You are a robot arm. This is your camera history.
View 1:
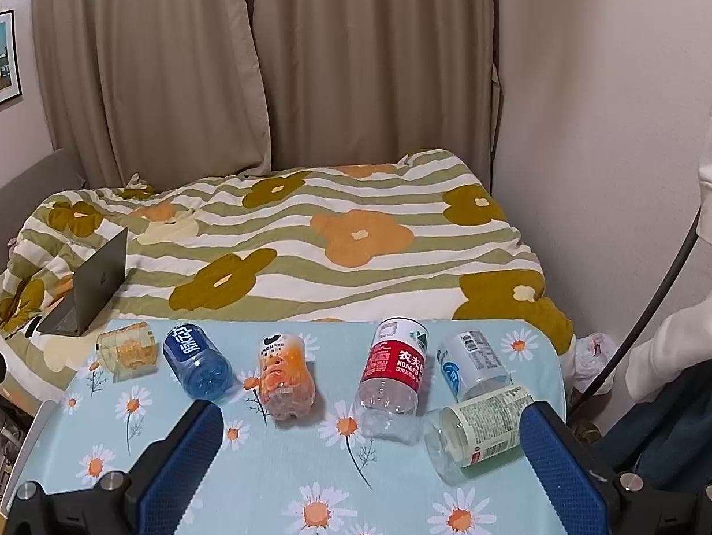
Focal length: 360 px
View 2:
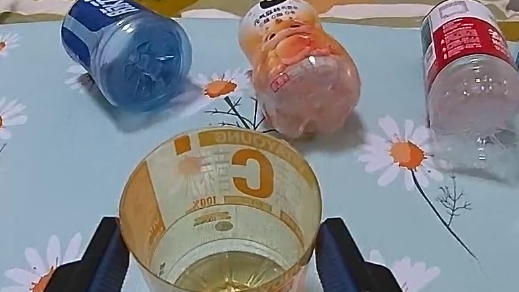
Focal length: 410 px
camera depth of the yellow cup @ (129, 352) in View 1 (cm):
39.6
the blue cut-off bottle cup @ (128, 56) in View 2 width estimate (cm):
6.1
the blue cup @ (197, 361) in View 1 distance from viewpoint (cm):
36.1
